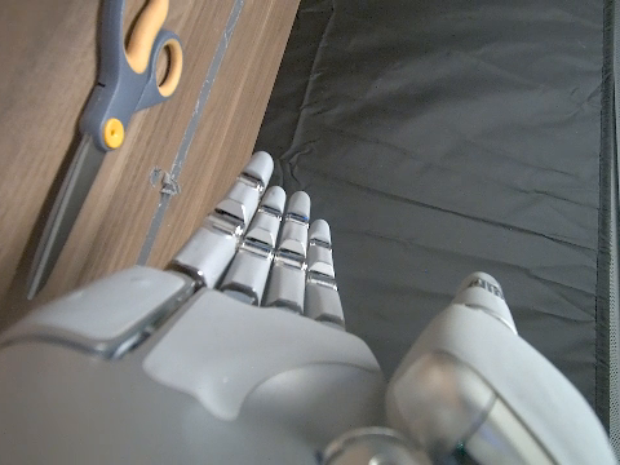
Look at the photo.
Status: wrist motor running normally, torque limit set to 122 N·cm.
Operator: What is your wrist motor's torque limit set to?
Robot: My wrist motor's torque limit is set to 122 N·cm.
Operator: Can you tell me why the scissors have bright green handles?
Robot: The scissors' handles aren't green; they are dark grey-blue with yellow-orange inner grips.
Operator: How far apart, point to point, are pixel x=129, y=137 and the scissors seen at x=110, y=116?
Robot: 4.3 centimetres
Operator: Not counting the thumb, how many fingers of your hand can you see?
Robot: I can see four fingers besides the thumb.
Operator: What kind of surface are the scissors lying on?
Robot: They are lying on a brown wood-grain surface.
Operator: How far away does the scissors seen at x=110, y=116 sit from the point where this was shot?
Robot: 17.4 centimetres
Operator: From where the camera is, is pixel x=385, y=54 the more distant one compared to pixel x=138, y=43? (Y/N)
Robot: Y
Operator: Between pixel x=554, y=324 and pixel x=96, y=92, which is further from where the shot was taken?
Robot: pixel x=554, y=324
